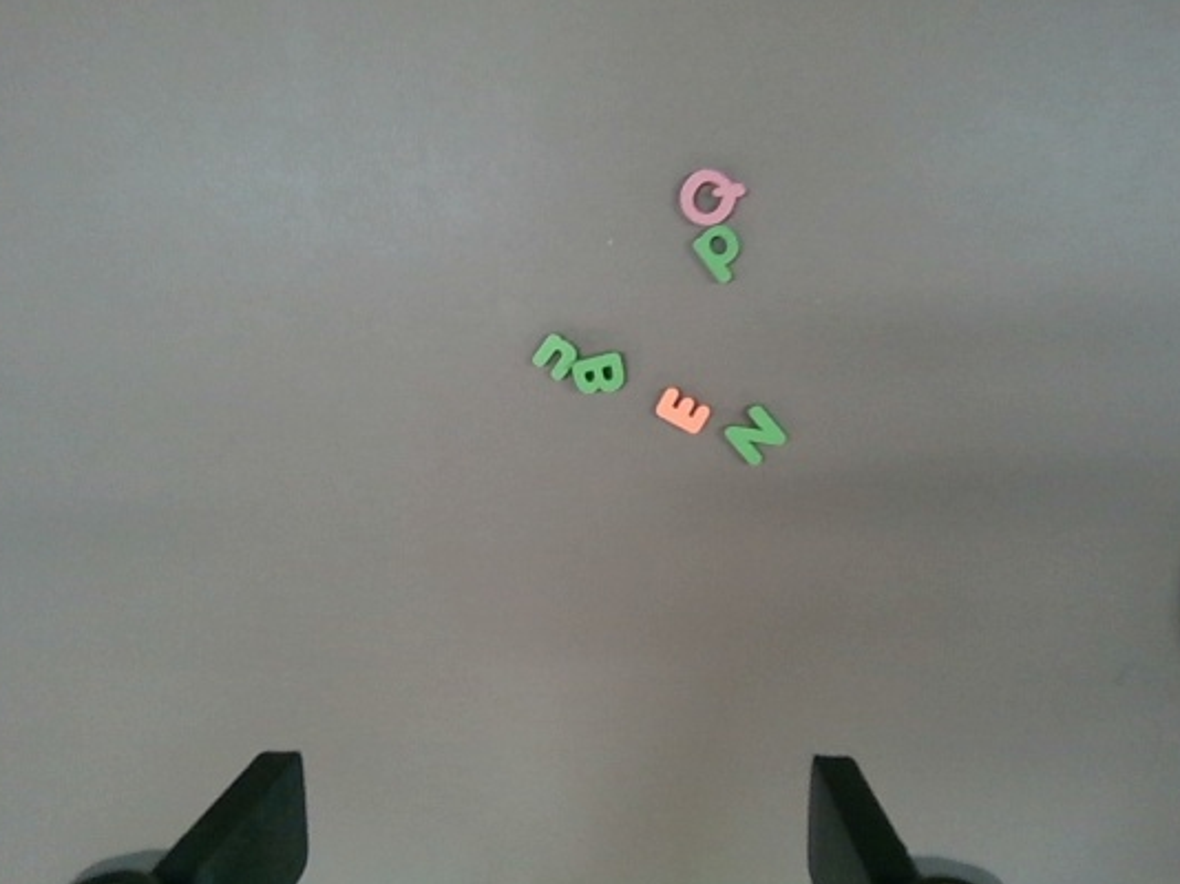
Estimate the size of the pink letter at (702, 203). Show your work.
Actual span ≈ 3.3 cm
Endpoints: (690, 220), (723, 176)
Span in the image = √((723 − 690)² + (220 − 176)²) = 55 px
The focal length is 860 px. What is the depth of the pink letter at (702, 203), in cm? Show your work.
Depth = focal length × actual span ÷ span in the image = 860 × 3.3 ÷ 55 = 51.6 cm
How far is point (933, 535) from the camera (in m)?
0.582
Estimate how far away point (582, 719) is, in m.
0.630
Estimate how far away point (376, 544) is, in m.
0.600
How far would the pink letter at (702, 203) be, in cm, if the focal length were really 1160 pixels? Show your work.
Depth = focal length × actual span ÷ span in the image = 1160 × 3.3 ÷ 55 = 69.6 cm
